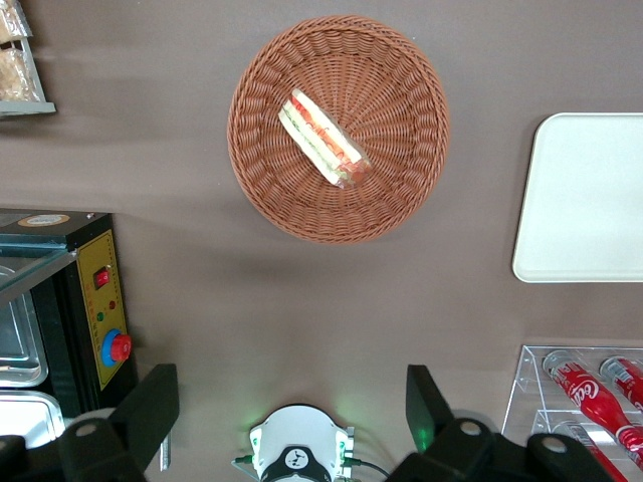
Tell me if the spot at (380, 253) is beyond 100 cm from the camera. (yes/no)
No

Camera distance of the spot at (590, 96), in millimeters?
549 mm

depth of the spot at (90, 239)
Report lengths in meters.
0.547 m

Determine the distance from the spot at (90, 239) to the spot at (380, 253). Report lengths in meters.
0.428 m

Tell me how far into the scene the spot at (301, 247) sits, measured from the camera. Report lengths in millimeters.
627 mm

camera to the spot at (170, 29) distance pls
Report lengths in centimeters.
52.0 cm

